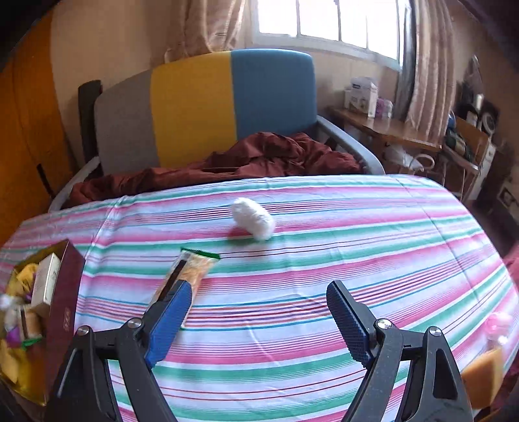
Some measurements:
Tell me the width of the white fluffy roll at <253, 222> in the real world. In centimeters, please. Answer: About 4.4 centimeters.
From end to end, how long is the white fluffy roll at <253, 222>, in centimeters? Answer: About 7.8 centimeters.
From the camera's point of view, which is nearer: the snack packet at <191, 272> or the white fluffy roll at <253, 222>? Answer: The snack packet.
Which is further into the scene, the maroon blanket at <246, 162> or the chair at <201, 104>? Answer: The chair.
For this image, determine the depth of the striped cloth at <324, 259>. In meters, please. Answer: About 0.276 meters.
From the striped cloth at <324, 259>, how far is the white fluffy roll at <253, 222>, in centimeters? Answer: About 11.9 centimeters.
